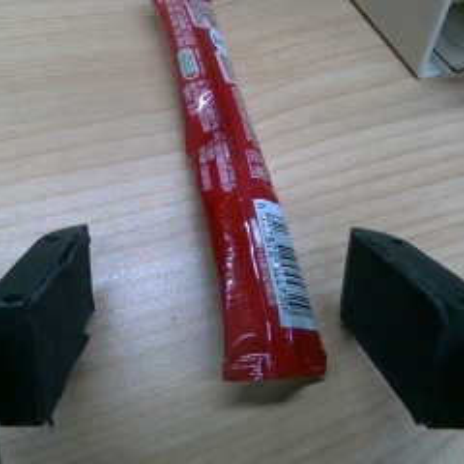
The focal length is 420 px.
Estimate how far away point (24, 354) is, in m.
0.065
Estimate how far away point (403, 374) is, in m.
0.073
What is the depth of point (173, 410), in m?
0.097
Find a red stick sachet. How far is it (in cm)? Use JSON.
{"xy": [273, 347], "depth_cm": 9.2}
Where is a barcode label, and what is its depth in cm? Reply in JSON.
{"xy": [296, 314], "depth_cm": 9.6}
